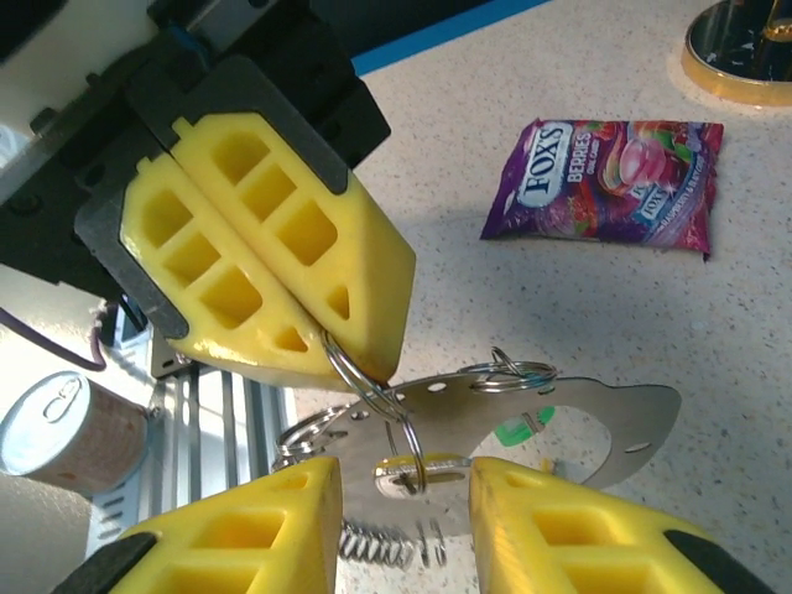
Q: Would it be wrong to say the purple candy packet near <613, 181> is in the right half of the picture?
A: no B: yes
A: A
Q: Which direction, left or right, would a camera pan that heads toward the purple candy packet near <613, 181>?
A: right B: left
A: A
